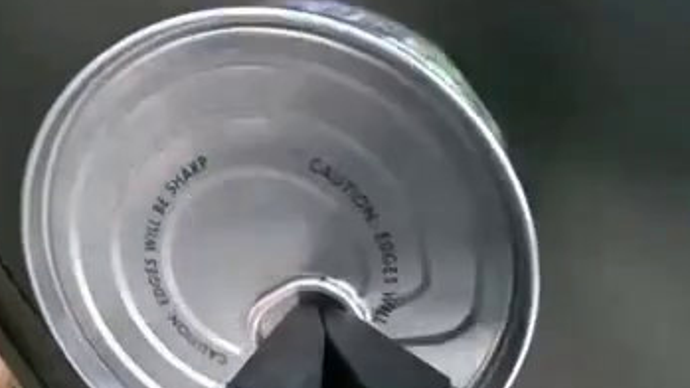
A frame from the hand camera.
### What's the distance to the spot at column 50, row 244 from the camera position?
approximately 11.0 cm

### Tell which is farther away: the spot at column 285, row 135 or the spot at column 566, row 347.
the spot at column 566, row 347

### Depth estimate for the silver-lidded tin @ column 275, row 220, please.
approximately 10.6 cm

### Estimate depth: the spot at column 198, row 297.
approximately 11.2 cm

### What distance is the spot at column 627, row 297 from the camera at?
approximately 13.0 cm

